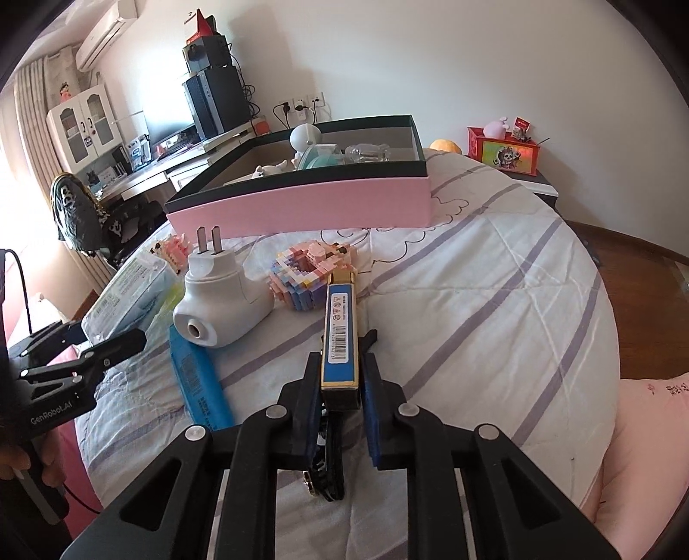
Are the camera and the blue-and-gold box at [341, 340] separated by more than 70 millimetres? Write 1 for yes and 0 for no. 1
How distant is the blue-and-gold box at [341, 340] from the spot at pixel [563, 262]? A rough figure will do. about 180 millimetres
How far is the bed at [474, 280] from where the picture was taken? A rough figure will do. about 156 millimetres
Could you figure out which of the spot at pixel [233, 451] and the spot at pixel [177, 265] is farther away? the spot at pixel [177, 265]
Which is closest to the camera between the spot at pixel [364, 180] and the spot at pixel [338, 280]? the spot at pixel [338, 280]
What's the depth to the spot at pixel [138, 358]? A rough figure will do. about 161 millimetres
